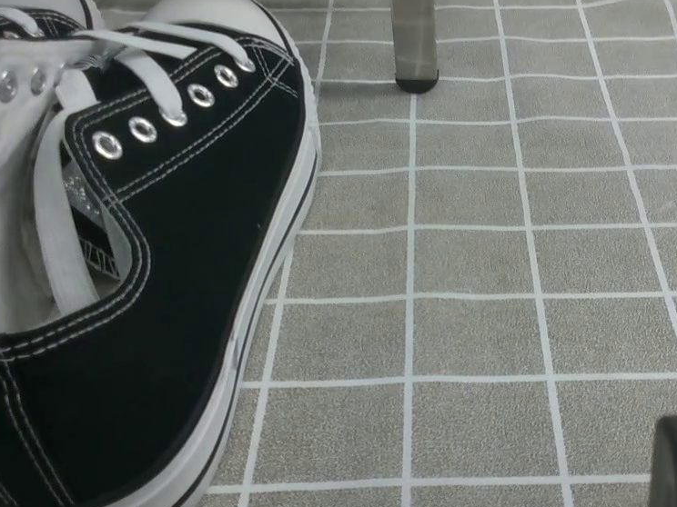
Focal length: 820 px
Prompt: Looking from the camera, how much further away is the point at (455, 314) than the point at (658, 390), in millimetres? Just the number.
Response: 41

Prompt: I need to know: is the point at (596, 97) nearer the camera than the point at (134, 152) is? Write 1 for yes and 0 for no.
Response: 0

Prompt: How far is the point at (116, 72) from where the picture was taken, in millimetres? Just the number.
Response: 284

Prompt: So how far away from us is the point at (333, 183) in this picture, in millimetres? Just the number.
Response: 389

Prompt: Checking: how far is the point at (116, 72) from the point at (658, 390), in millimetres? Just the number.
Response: 209

